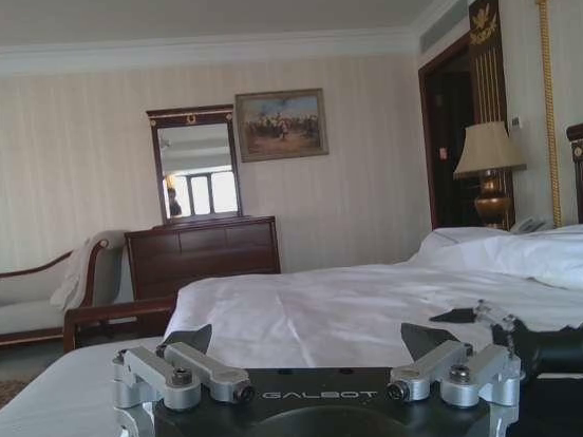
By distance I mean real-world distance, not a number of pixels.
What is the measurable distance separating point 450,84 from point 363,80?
0.779 meters

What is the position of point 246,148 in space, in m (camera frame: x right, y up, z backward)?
(-0.402, 0.628, -3.767)

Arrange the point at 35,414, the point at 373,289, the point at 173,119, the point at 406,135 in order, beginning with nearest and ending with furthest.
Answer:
the point at 35,414, the point at 373,289, the point at 173,119, the point at 406,135

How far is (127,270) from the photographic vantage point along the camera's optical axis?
3494 millimetres

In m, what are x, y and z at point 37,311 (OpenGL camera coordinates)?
(-1.808, -0.665, -2.892)

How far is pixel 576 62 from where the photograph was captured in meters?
2.301

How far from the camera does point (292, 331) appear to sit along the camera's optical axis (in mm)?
920

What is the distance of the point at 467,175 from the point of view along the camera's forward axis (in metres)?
2.758

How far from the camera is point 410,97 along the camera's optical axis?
4029 millimetres

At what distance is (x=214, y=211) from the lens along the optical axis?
12.116 feet

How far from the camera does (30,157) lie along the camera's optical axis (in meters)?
3.483

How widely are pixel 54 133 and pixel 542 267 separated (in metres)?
3.697

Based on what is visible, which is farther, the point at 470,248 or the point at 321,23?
the point at 321,23

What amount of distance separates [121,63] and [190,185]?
1.192 metres

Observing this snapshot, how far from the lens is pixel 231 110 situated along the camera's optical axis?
12.117 ft

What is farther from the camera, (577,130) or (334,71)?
(334,71)

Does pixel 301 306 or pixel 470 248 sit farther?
pixel 470 248

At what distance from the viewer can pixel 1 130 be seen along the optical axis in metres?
3.451

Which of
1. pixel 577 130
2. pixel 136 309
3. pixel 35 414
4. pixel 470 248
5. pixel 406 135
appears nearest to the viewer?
pixel 35 414

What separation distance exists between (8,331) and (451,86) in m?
4.089

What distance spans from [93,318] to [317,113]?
9.178 ft

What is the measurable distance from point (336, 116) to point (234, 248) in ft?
5.236

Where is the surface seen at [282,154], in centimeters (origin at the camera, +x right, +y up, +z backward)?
(-8.1, 57.9, -382.3)
